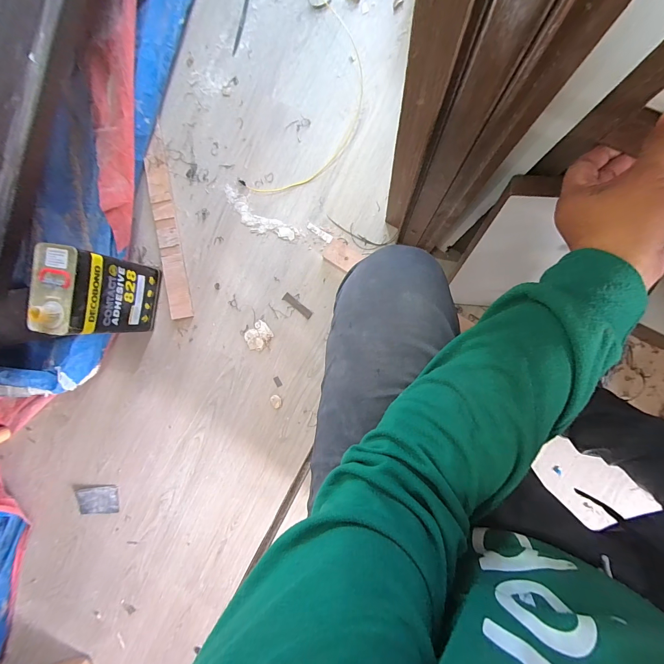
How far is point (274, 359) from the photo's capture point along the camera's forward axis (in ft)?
2.676

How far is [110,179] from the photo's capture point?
80.3 cm

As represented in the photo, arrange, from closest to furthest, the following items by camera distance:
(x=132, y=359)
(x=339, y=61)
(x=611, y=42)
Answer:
(x=611, y=42) < (x=339, y=61) < (x=132, y=359)

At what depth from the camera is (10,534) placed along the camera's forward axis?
0.972 metres

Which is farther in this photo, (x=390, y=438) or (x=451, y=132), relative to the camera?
(x=451, y=132)

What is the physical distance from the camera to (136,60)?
0.777 m

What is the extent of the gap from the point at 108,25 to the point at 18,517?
4.411ft

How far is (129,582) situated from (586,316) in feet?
4.049

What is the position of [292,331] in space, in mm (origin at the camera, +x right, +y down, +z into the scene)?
(-98, -1, 807)

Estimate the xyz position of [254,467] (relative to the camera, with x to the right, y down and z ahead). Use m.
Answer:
(-0.199, 0.345, 0.833)

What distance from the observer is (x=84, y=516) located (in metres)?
0.905

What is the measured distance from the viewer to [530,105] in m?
0.250

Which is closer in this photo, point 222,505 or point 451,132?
point 451,132

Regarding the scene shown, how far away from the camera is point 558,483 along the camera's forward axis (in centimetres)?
73.4

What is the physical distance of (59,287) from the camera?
1.981ft

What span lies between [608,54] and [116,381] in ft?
3.539

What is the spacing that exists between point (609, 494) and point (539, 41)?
895 millimetres

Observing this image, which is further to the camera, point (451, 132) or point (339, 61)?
point (339, 61)

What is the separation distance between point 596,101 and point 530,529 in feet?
1.215

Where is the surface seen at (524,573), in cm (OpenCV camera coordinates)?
(14.3, 18.0, 24.2)

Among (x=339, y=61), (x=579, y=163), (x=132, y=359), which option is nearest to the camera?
(x=579, y=163)

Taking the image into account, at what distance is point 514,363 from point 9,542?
4.778ft

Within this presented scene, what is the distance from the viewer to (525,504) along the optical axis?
0.320 m
